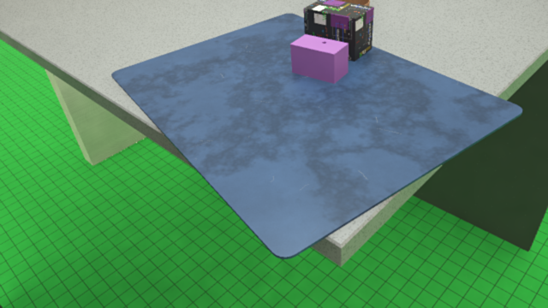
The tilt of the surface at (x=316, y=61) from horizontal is 90°.
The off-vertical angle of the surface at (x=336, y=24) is 0°.
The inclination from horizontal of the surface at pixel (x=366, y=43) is 90°.
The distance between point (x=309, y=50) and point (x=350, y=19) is 3 inches.
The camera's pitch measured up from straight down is 52°.
